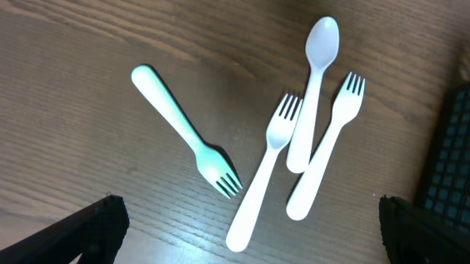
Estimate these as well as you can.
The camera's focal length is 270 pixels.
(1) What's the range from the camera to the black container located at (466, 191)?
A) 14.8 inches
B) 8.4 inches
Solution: B
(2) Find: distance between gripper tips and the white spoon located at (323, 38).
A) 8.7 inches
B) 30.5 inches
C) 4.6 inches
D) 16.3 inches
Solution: A
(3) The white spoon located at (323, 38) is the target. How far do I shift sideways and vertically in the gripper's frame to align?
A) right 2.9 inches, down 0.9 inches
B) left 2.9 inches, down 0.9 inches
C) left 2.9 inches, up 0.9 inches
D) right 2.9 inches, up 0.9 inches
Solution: D
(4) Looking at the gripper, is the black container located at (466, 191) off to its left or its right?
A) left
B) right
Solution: B
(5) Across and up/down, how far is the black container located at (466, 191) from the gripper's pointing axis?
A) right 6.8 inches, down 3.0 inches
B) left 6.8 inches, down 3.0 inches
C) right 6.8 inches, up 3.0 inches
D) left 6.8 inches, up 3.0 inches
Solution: A
